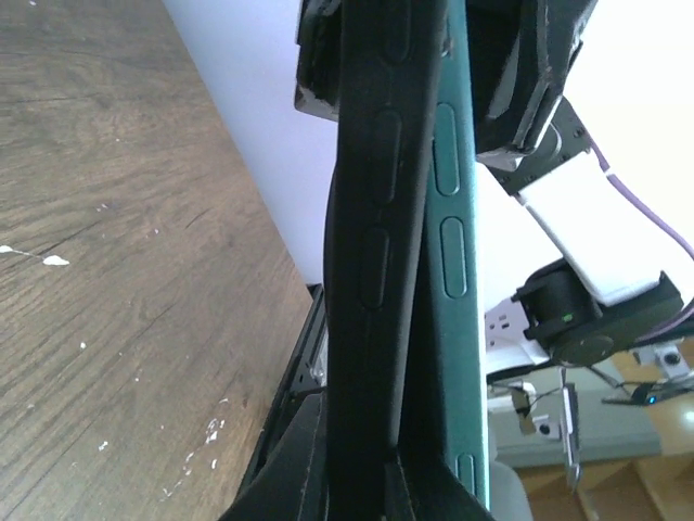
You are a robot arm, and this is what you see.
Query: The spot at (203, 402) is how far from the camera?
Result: 43.9 centimetres
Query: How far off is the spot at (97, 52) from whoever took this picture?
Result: 45.0 centimetres
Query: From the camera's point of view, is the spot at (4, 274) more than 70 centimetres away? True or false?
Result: false
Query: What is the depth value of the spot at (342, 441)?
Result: 6.3 centimetres
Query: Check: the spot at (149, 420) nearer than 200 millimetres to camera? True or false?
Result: false
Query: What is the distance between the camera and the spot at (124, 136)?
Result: 45.0 centimetres
